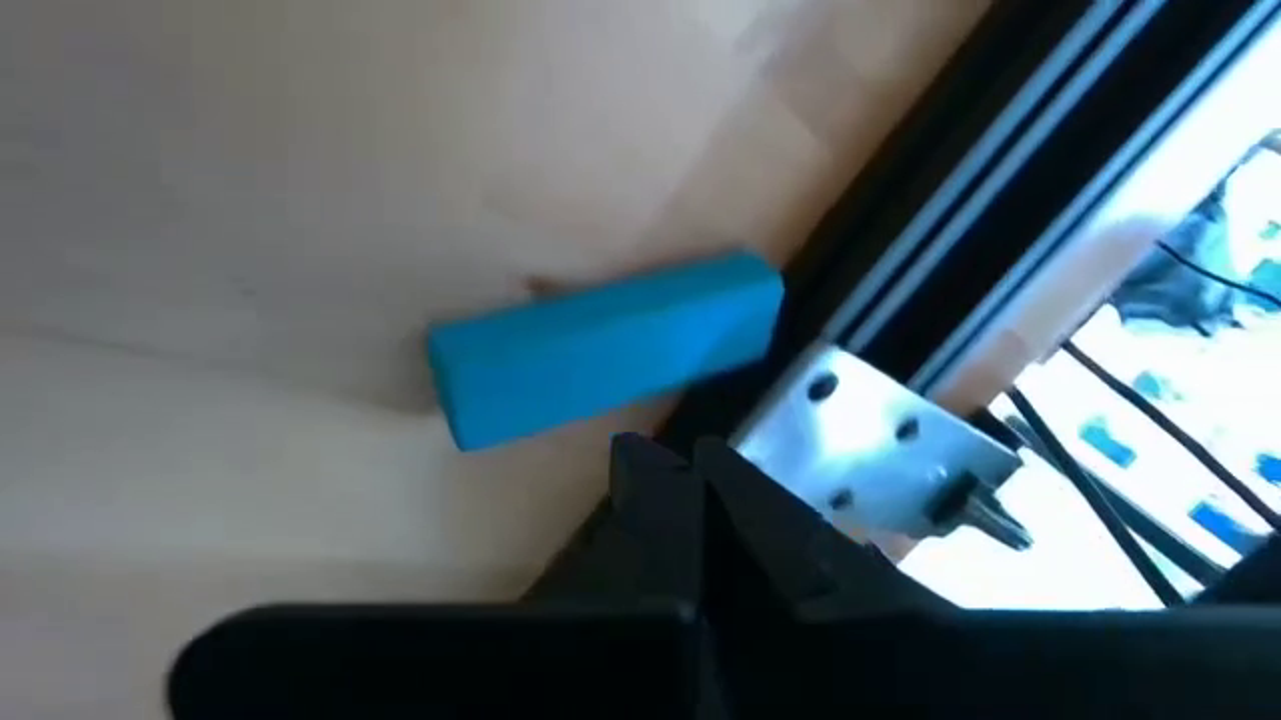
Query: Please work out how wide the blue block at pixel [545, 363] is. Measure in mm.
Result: 25
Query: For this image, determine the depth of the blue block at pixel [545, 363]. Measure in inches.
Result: 5.0
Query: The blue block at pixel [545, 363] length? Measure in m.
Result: 0.076
